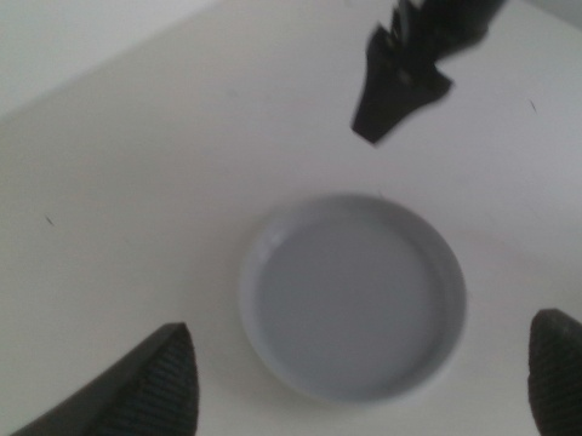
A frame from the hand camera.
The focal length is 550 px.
Q: Estimate the distance between the camera and the bowl. Report lengths in millimeters. Return JSON.
A: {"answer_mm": 460}
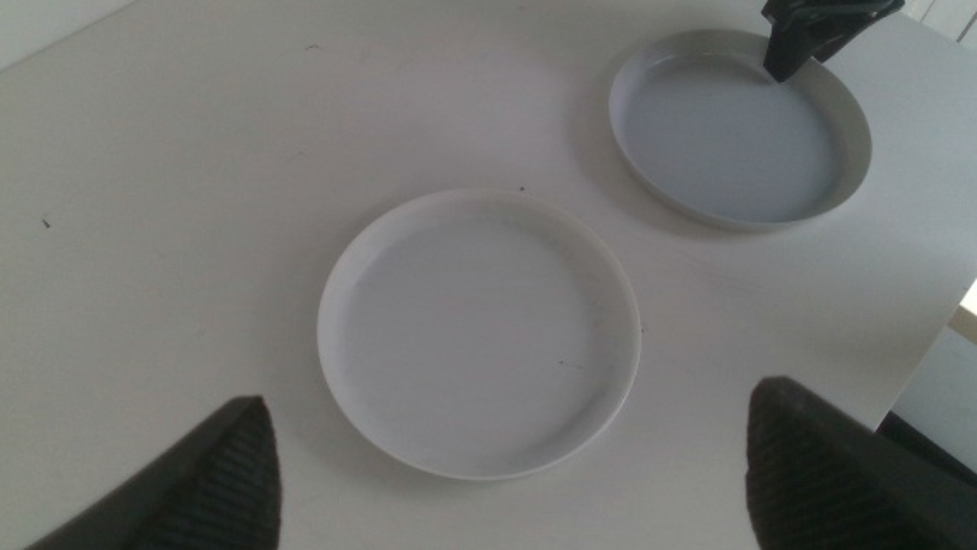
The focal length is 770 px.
Q: Estimate the distance between the camera and the pale grey-blue bowl at pixel (x=738, y=129). Report lengths in millimeters. Return JSON.
A: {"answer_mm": 595}
